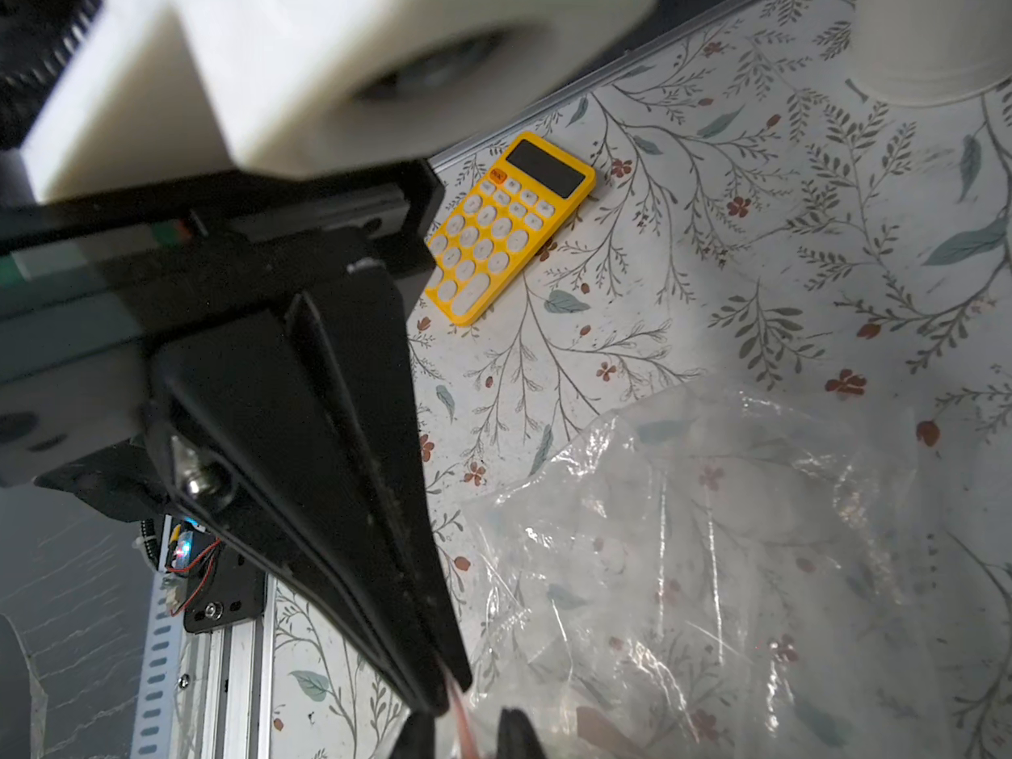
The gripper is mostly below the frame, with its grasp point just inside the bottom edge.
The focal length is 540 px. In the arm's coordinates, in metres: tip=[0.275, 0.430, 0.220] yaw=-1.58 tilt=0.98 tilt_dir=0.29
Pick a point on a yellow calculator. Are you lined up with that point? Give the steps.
Yellow calculator: pixel (509, 228)
Where the gripper would land, going straight down: (640, 732)
Gap right in the image ≈ -0.052 m
Gap up in the image ≈ 0.306 m
Image right, in the arm's axes = (cos(yaw), sin(yaw)) = (cos(-1.58), sin(-1.58)) = (-0.009, -1.000)
Image up, in the arm's axes = (-sin(yaw), cos(yaw)) = (1.000, -0.009)
Move = gap right × image right + gap up × image up = -0.052 × (-0.009, -1.000) + 0.306 × (1.000, -0.009) = (0.306, 0.049) m
New position = tip + move = (0.275, 0.430) + (0.306, 0.049) = (0.581, 0.479) m
Length of the move = √(0.306² + 0.049²) = 0.310 m
Lined up (within 0.02 m)? 0.310 ≥ 0.02, so no
